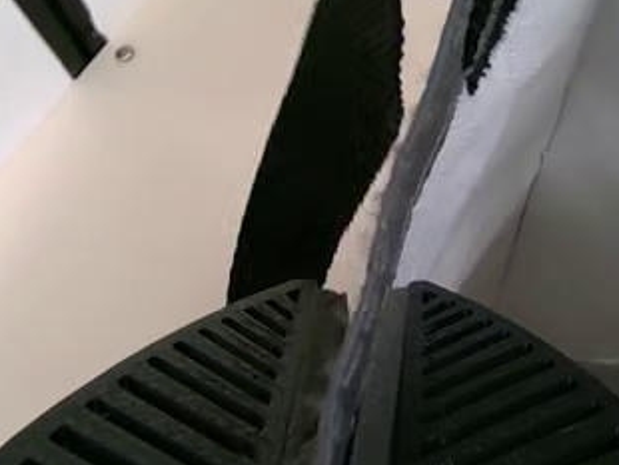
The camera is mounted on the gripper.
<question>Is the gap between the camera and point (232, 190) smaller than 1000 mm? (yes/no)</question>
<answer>yes</answer>
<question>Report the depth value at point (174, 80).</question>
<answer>Point (174, 80) sits about 586 mm away.</answer>
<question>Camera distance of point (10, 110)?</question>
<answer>564 mm.</answer>
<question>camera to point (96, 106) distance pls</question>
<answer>It's roughly 587 mm from the lens.</answer>
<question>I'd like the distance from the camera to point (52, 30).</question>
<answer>Its depth is about 561 mm.</answer>
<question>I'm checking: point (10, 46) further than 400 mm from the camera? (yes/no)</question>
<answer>yes</answer>
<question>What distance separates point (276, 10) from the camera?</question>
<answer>Somewhere near 598 mm.</answer>
